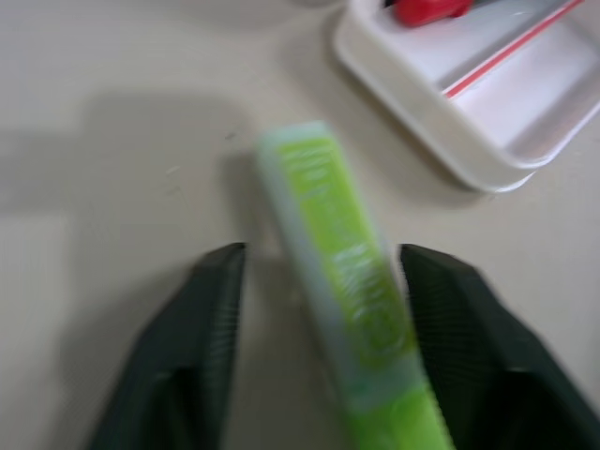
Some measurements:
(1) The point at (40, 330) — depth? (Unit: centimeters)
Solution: about 8.5 centimeters
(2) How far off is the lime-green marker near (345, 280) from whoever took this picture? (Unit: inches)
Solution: about 3.7 inches
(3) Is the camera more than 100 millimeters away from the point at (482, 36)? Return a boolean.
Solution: true
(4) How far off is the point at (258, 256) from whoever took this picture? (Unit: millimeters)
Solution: about 108 millimeters
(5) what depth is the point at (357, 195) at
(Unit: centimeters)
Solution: about 10.4 centimeters
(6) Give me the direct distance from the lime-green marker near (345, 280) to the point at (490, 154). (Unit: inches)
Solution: about 2.9 inches
